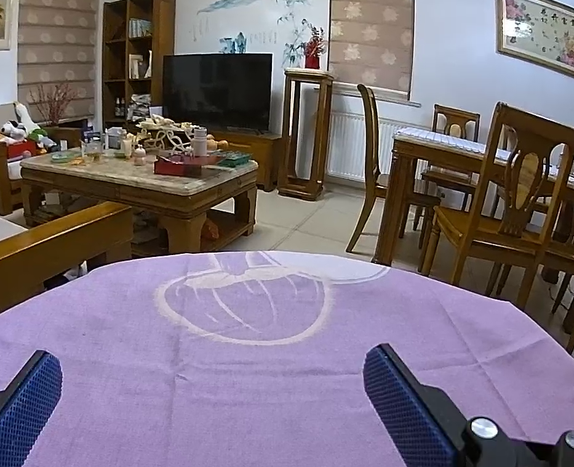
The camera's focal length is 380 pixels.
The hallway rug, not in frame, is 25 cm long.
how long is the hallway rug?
The hallway rug is 25 cm long.
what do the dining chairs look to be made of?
Wood
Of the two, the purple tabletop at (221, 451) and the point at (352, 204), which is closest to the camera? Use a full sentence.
From the camera's viewpoint, the closer of the purple tabletop at (221, 451) and the point at (352, 204) is the purple tabletop at (221, 451).
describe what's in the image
A living and dining room with a purple cloth-covered surface up front, a cluttered coffee table, a TV, and a dining table with wooden chairs behind it.
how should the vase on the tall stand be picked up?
Gently, keeping it upright
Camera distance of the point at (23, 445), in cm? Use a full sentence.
The point at (23, 445) lies at roughly 7.2 centimetres from the camera.
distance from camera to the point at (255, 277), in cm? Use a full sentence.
The distance between the lens and the point at (255, 277) is 38.5 centimetres.
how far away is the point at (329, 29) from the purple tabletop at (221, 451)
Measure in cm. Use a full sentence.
Taking depth into account, the purple tabletop at (221, 451) and the point at (329, 29) are 369.8 centimetres apart.
